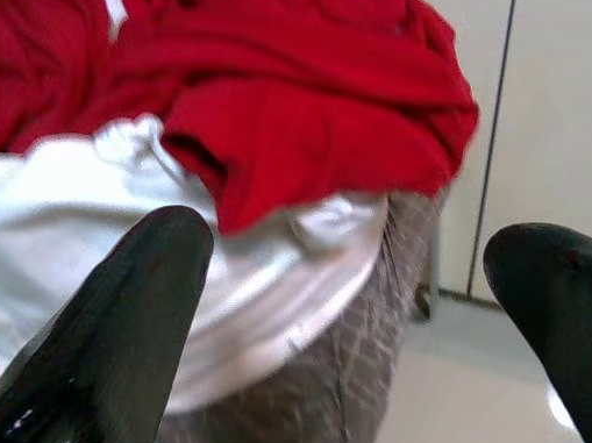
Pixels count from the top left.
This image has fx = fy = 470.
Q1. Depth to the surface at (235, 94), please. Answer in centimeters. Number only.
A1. 19.9

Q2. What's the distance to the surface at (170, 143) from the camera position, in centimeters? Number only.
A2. 19.2

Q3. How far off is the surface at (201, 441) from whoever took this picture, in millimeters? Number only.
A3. 348

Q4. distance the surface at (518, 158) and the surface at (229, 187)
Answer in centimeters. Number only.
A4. 43.9

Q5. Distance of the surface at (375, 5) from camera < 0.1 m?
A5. No.

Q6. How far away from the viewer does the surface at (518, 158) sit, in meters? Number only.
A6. 0.523

